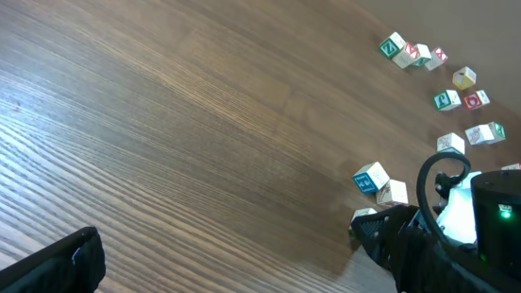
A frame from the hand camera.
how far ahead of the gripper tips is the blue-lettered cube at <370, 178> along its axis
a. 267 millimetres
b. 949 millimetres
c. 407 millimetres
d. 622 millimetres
a. 267 millimetres
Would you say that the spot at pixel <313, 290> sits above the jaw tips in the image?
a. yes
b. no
b. no
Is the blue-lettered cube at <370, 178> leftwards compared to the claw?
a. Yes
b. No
b. No
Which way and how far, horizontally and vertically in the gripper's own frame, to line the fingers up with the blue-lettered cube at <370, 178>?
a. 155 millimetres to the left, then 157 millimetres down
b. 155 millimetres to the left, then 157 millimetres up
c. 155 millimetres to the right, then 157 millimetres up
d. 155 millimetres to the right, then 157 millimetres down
d. 155 millimetres to the right, then 157 millimetres down
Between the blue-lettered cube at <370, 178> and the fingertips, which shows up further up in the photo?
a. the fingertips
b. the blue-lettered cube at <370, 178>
b. the blue-lettered cube at <370, 178>
